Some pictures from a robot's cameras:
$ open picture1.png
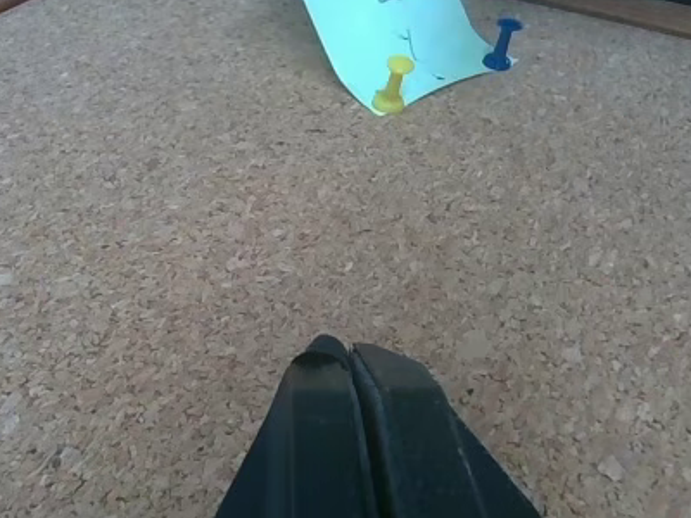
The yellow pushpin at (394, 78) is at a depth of 180 mm.
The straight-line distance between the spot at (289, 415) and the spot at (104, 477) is 37 mm.
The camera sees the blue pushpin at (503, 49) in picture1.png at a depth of 192 mm.
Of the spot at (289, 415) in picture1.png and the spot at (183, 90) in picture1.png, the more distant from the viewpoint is the spot at (183, 90) in picture1.png.
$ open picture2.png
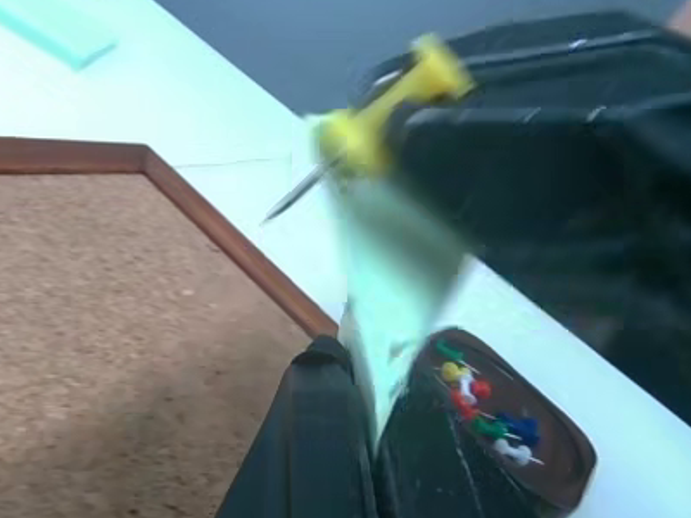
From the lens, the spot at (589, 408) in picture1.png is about 110 mm away.
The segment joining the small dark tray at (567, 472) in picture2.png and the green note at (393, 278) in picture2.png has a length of 241 mm.
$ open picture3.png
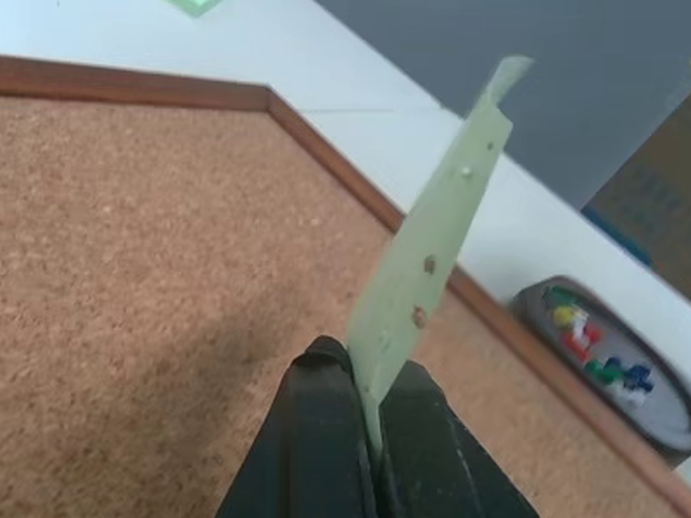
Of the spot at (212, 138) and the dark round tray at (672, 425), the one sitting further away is the dark round tray at (672, 425).
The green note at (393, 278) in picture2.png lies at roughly 78 mm from the camera.
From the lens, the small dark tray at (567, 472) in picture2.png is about 285 mm away.
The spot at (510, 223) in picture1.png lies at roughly 143 mm from the camera.
